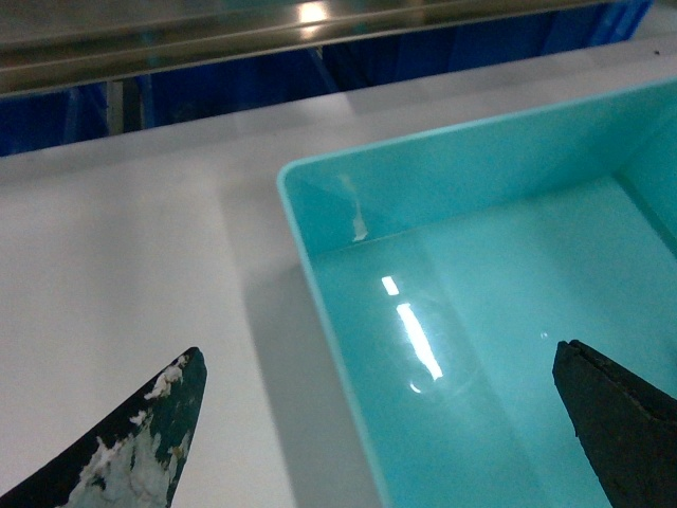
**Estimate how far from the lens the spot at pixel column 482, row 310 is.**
approx. 0.305 metres

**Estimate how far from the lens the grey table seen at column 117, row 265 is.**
approx. 0.316 metres

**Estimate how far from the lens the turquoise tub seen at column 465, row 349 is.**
approx. 0.292 metres

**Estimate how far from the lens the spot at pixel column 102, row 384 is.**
approx. 0.273 metres

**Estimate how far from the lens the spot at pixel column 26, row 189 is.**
approx. 0.343 metres

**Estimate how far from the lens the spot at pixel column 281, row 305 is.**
approx. 0.304 metres

